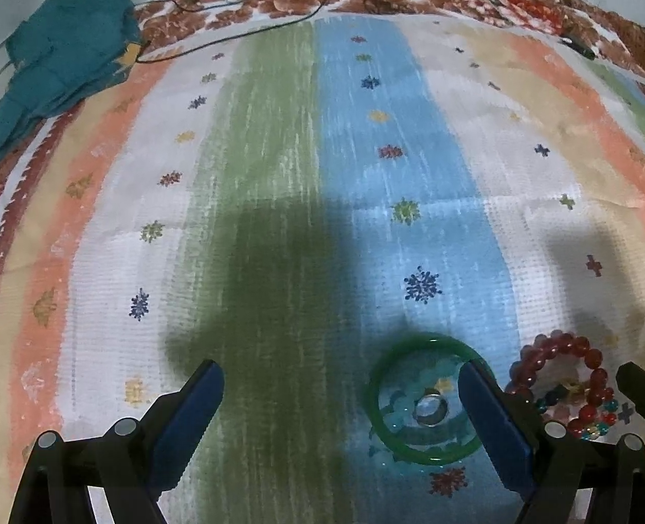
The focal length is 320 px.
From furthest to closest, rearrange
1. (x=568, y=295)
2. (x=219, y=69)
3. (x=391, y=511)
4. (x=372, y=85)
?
1. (x=219, y=69)
2. (x=372, y=85)
3. (x=568, y=295)
4. (x=391, y=511)

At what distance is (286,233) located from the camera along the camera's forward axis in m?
0.214

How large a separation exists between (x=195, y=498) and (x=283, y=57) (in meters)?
0.440

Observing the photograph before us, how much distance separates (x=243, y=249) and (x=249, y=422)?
4.37 inches

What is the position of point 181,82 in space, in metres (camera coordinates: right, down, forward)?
(-0.187, -0.237, 0.337)

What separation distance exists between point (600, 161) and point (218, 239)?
0.377 m

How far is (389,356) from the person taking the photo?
0.555ft

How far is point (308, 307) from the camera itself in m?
0.187

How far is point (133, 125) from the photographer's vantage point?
11.98 inches

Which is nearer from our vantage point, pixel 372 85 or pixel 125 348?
pixel 125 348

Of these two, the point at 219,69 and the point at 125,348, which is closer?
the point at 125,348

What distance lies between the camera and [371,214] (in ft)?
0.703

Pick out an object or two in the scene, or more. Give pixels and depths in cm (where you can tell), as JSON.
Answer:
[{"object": "striped cloth", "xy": [284, 172], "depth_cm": 24.0}, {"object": "red bead bracelet", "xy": [567, 382]}, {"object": "small silver ring", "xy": [430, 409]}, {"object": "teal garment", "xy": [63, 58]}]

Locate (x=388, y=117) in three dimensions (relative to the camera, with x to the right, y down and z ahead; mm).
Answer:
(58, -132, 263)

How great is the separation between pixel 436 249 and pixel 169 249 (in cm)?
18.7

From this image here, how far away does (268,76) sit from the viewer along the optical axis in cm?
31.4

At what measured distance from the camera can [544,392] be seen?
5.71 inches

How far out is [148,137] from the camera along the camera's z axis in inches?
11.23
